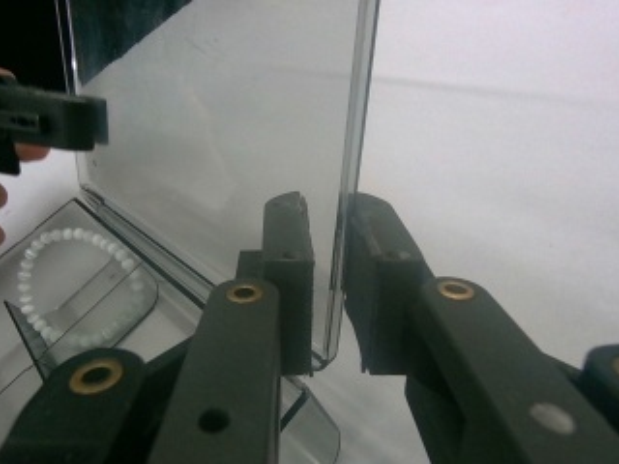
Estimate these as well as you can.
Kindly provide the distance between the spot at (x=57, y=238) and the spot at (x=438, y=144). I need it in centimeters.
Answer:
Around 19.6 cm.
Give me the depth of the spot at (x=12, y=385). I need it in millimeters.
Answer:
I'd say 202 mm.
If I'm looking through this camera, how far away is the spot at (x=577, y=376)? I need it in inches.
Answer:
Roughly 2.4 in from the viewpoint.
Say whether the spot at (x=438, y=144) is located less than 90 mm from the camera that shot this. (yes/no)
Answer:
no
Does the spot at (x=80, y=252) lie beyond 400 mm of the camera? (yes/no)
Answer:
no
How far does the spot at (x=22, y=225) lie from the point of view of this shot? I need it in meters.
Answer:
Roughly 0.311 m.
